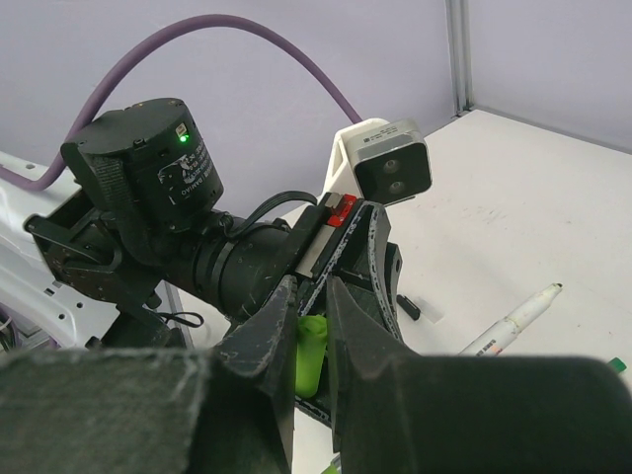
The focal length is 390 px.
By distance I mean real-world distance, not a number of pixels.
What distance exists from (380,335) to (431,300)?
42.1 cm

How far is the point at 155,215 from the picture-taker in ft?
0.651

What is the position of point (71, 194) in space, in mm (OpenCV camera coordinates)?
(-167, -31, 258)

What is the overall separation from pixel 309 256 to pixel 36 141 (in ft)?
1.908

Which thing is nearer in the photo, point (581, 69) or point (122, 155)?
point (122, 155)

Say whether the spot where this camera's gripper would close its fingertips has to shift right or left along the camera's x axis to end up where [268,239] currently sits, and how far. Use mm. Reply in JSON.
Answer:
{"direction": "left", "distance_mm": 25}

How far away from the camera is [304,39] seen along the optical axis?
66.0cm

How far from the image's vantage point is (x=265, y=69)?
65.8 centimetres

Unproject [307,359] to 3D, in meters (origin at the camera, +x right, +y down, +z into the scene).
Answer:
(-0.004, 0.044, 0.139)

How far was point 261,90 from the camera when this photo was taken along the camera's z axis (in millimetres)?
673

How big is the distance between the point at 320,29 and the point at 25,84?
0.457 meters

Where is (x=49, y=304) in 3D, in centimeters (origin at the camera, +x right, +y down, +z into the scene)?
(-25.2, 6.1, 35.8)

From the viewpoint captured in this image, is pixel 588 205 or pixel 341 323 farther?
pixel 588 205

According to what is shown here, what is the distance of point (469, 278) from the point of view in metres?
0.493

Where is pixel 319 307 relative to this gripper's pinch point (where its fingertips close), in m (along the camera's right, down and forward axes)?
(0.002, 0.012, 0.021)

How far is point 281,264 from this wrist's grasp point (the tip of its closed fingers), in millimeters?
33

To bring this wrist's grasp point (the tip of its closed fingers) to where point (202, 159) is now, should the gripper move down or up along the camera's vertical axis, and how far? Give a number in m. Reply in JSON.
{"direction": "up", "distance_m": 0.060}

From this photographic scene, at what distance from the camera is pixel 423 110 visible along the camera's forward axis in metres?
0.843

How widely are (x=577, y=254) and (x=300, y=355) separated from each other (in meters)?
0.471

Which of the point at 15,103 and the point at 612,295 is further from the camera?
the point at 15,103

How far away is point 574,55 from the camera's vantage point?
0.604m

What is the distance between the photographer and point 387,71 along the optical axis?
759mm

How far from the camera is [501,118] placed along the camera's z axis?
75.5cm

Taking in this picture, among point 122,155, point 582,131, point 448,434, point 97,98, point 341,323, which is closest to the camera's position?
point 448,434

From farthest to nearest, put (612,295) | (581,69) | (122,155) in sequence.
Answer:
(581,69), (612,295), (122,155)

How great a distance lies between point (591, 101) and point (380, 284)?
65.5 centimetres

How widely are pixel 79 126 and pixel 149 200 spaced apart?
0.062 meters
